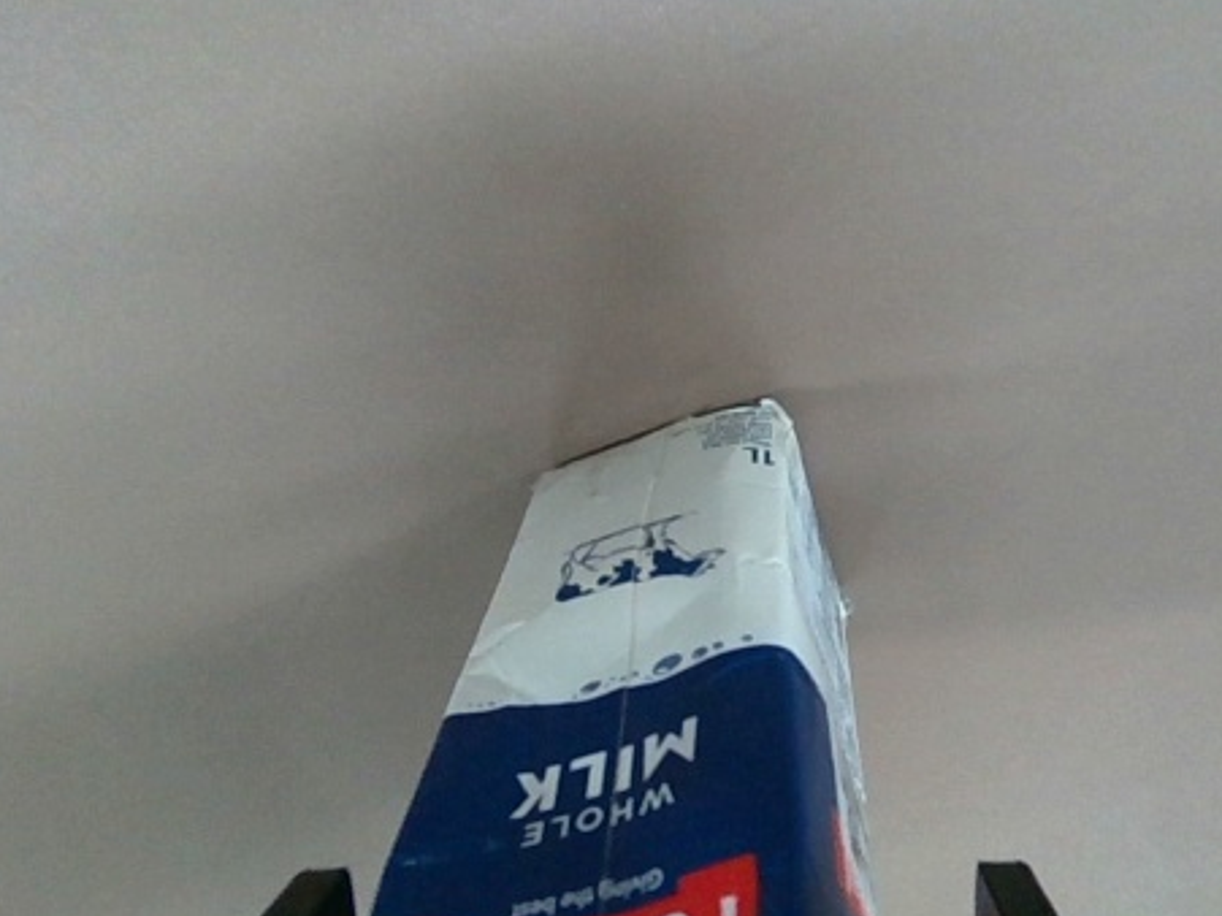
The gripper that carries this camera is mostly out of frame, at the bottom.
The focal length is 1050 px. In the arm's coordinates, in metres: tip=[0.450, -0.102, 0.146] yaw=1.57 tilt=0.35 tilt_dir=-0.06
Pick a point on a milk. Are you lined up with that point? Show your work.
Milk: at (651, 798)
Where the gripper would land: (701, 476)
Offset right in the picture ≈ -0.001 m
Offset up in the picture ≈ 0.019 m, after correcting for the viewing angle (in raw pixels, the point is below the landing spot)
Picture right, in the arm's axes = (cos(yaw), sin(yaw)) = (cos(1.57), sin(1.57)) = (0.001, 1.000)
Picture up, in the arm's axes = (-sin(yaw), cos(yaw)) = (-1.000, 0.001)
Move = offset right * picture right + offset up * picture up = -0.001 * (0.001, 1.000) + 0.019 * (-1.000, 0.001) = (-0.019, -0.001) m
New position = tip + move = (0.450, -0.102) + (-0.019, -0.001) = (0.431, -0.103) m
Length of the move = sqrt((-0.019)^2 + (-0.001)^2) = 0.019 m
Lined up (within 0.02 m)? 0.019 < 0.02, so yes
